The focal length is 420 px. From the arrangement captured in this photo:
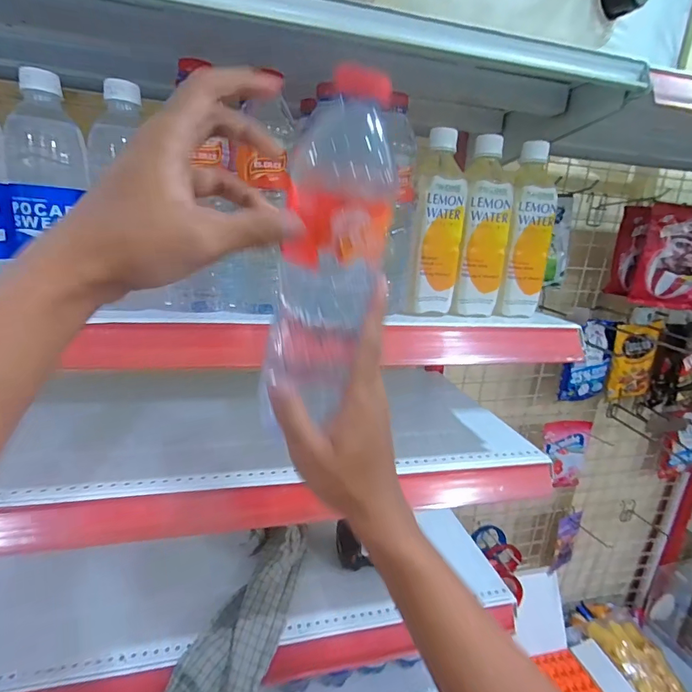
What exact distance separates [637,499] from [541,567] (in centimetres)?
35.6

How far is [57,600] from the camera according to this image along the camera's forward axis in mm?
561

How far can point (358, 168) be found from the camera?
24.0 cm

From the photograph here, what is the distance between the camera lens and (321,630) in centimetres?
56.8

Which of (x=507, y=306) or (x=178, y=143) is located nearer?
(x=178, y=143)

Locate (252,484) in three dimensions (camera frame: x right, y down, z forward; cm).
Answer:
(-10.2, 15.1, 46.2)

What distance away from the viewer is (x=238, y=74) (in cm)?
22.7

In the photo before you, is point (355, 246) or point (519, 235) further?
point (519, 235)

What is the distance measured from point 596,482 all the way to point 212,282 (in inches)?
45.53

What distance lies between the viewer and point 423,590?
0.281 meters

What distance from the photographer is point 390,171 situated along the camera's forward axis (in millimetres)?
246

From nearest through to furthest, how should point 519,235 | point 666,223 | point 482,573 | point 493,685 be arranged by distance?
point 493,685 → point 519,235 → point 482,573 → point 666,223

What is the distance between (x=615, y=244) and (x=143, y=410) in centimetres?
99.1

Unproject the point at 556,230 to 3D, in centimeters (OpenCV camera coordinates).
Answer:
(42.6, -23.3, 85.5)

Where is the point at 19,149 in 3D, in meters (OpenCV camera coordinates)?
(-0.283, -0.171, 0.366)

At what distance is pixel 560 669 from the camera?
1.085 meters

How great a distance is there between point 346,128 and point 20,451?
465 mm

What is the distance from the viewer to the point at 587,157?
2.725 ft

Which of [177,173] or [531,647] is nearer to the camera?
[177,173]

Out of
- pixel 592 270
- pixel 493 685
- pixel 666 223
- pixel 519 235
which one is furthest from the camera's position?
pixel 592 270

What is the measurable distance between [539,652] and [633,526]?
452mm

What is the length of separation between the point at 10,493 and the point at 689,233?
114.3 centimetres

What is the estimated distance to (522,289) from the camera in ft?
1.696
